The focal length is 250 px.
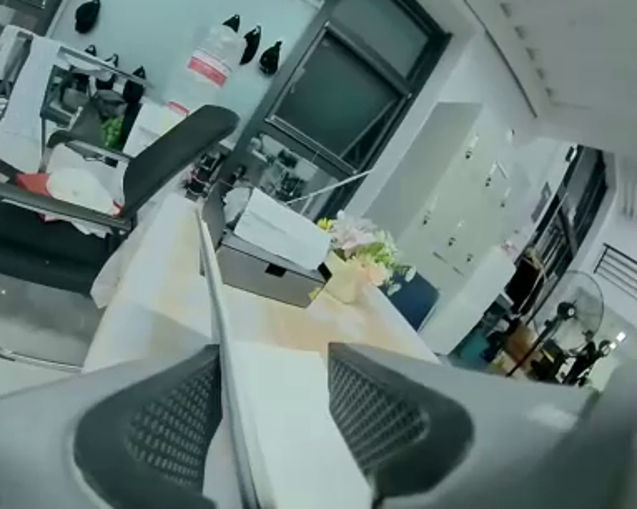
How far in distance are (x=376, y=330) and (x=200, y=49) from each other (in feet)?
4.162

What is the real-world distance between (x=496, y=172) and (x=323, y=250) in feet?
5.434

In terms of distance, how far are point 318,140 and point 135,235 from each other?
167.7 centimetres

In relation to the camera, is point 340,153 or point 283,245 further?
point 340,153

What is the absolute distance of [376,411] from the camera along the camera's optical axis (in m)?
0.083

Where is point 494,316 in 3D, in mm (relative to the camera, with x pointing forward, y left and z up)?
(2737, -2078, -765)

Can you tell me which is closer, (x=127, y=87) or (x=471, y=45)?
(x=127, y=87)

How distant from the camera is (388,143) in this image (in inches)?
73.16

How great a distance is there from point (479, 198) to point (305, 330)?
5.361 feet

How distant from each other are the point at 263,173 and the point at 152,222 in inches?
61.93

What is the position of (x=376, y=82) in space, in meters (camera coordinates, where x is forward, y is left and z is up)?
(1.710, -0.500, 1.331)

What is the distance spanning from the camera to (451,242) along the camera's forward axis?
63.54 inches

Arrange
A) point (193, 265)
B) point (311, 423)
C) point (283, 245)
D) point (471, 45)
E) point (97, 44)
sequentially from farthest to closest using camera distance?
point (471, 45) > point (97, 44) > point (283, 245) > point (193, 265) > point (311, 423)

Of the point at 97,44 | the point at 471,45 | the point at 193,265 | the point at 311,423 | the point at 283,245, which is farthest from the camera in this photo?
the point at 471,45

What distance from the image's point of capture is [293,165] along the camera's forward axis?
72.64 inches

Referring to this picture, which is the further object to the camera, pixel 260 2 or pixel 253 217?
pixel 260 2

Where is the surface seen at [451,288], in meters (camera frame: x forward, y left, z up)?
(1.871, -1.018, -0.273)

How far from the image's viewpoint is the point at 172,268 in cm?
30.6

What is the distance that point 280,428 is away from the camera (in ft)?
0.697

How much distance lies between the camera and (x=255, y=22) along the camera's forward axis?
1221mm

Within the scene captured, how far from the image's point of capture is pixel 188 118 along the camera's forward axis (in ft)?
2.406

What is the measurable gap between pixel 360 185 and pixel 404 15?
1530 millimetres

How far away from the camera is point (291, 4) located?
122.9cm
